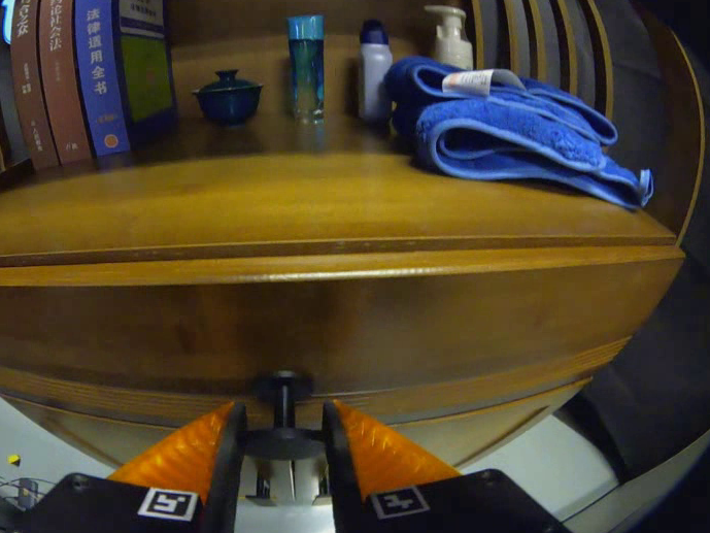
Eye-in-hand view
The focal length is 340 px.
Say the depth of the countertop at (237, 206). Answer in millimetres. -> about 125 mm
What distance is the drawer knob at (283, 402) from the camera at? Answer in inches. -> about 4.7 in
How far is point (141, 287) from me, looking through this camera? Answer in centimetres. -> about 9.1 cm
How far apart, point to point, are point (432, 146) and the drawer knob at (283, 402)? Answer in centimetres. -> about 15.2 cm
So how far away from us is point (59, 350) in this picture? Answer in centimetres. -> about 10.3 cm
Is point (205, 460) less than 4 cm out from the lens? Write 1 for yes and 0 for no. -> 0
